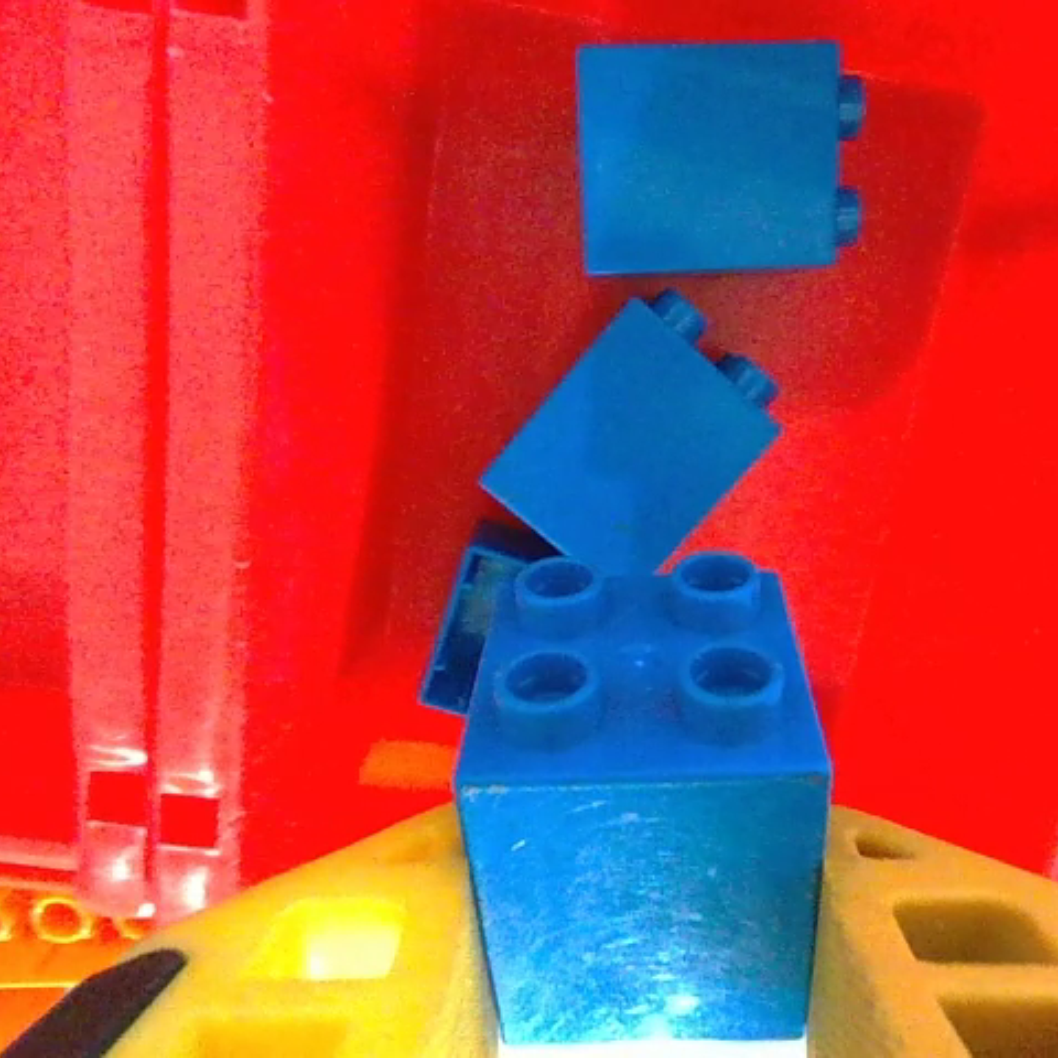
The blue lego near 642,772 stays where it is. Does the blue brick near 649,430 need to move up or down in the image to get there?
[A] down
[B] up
A
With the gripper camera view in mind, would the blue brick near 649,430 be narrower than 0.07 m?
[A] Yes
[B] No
A
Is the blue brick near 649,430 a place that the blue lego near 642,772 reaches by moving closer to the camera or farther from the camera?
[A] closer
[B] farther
B
